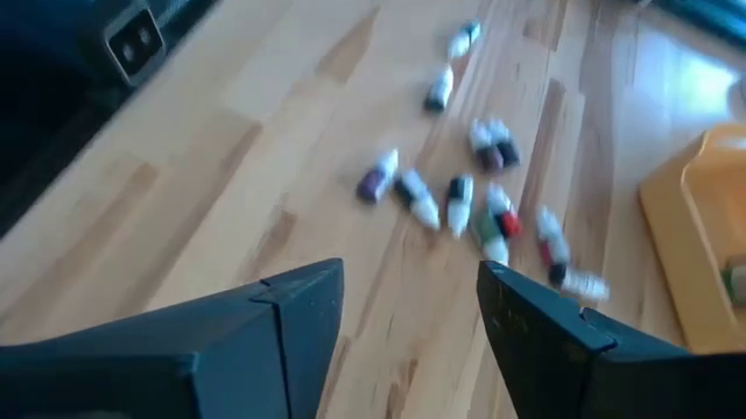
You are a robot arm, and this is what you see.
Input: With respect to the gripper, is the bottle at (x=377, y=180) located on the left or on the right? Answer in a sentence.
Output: To line up with the bottle at (x=377, y=180), the gripper must shift left.
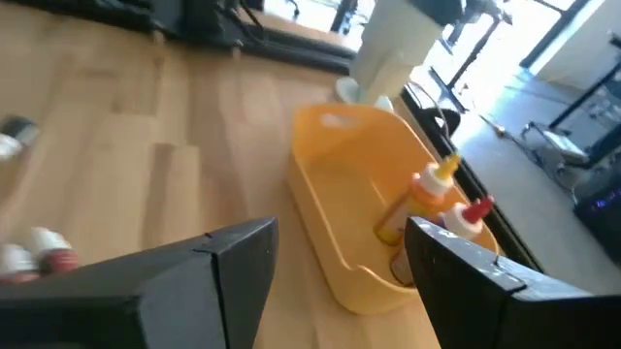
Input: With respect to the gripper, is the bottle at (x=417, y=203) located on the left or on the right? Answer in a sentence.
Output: To line up with the bottle at (x=417, y=203), the gripper must shift right.
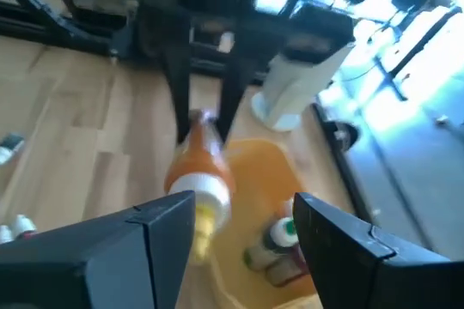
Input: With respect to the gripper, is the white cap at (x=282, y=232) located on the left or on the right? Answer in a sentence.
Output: To line up with the white cap at (x=282, y=232), the gripper must shift right.
